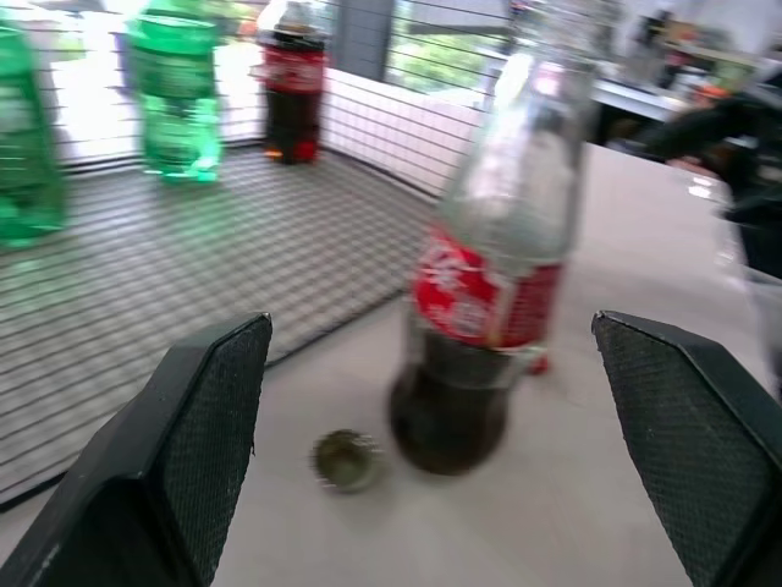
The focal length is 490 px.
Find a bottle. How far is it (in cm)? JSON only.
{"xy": [486, 278], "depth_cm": 16.1}
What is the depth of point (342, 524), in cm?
17.0
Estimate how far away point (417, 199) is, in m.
0.425
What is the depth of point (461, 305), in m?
0.169
